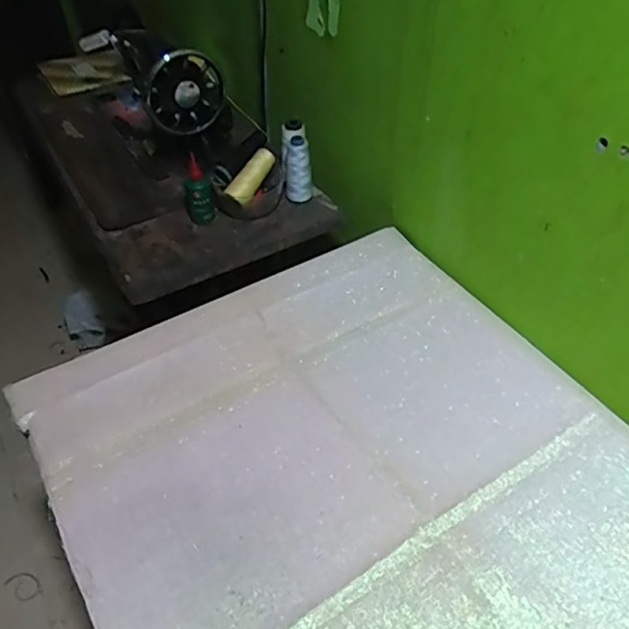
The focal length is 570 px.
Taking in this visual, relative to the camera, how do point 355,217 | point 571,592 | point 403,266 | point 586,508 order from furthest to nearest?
point 355,217, point 403,266, point 586,508, point 571,592

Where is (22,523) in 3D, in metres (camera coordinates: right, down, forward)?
(-0.720, 0.516, 1.406)

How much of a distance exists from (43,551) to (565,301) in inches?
50.57

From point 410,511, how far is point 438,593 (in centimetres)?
8.9

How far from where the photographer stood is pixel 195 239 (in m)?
0.966

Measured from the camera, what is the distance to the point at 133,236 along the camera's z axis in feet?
3.126

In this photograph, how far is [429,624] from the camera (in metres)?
0.528

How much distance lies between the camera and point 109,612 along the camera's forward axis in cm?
54.0

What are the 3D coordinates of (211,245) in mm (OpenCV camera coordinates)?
(-172, -115, 954)

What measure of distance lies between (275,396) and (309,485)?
0.428 feet

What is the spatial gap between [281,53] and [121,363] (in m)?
0.681

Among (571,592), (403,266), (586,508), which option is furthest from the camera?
(403,266)

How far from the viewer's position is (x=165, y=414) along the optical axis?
0.703 metres

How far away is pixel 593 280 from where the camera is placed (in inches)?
25.90

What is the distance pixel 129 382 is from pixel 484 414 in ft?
1.467

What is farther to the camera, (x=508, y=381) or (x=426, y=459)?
(x=508, y=381)

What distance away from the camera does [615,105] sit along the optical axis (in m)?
0.549

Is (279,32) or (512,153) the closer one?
(512,153)

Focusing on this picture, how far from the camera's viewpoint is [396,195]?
96.9 centimetres

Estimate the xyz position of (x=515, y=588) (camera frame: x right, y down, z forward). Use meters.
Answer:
(0.195, 0.266, 0.553)

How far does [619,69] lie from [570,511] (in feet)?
1.458

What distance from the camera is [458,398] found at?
2.331ft
